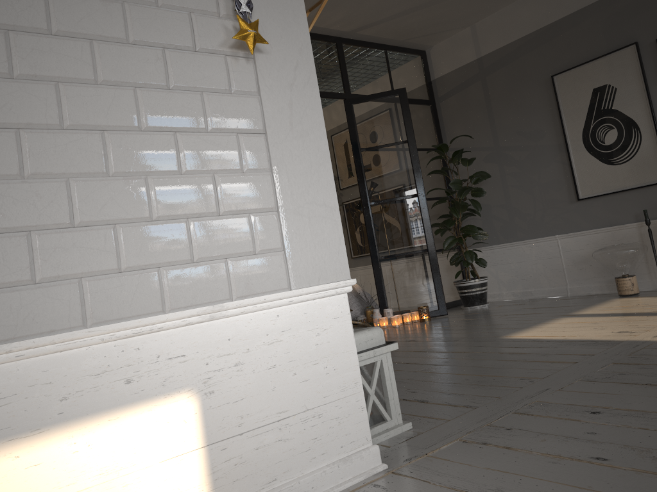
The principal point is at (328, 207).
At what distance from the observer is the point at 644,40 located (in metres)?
4.84

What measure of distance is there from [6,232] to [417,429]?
1553mm

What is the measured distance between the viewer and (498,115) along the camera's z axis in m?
6.01

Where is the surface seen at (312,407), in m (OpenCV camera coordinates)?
(-0.05, 0.59, 1.67)

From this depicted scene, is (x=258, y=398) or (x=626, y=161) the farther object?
(x=626, y=161)

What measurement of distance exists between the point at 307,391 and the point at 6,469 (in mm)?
774

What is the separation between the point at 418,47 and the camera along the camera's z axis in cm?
661

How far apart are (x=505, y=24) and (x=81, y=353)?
18.4 ft

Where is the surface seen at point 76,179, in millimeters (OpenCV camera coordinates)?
(-606, -68, 1365)

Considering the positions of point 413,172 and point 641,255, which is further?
point 413,172

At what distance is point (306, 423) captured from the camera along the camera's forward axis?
5.39 feet

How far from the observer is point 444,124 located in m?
6.60

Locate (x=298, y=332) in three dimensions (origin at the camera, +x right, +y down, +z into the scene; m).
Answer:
(-0.09, 0.37, 1.68)

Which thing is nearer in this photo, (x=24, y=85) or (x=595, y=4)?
(x=24, y=85)

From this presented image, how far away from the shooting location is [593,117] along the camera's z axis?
5204 mm

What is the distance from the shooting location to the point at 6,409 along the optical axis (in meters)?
1.21

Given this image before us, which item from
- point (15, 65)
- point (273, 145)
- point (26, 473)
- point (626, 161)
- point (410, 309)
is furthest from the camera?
point (410, 309)

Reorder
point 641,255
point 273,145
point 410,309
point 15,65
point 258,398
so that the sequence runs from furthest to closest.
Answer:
point 410,309 > point 641,255 > point 273,145 > point 258,398 > point 15,65

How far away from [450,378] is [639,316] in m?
1.69

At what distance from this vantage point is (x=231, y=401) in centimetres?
152

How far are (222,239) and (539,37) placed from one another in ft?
16.4

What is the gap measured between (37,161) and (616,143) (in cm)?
497

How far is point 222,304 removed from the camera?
1.53m
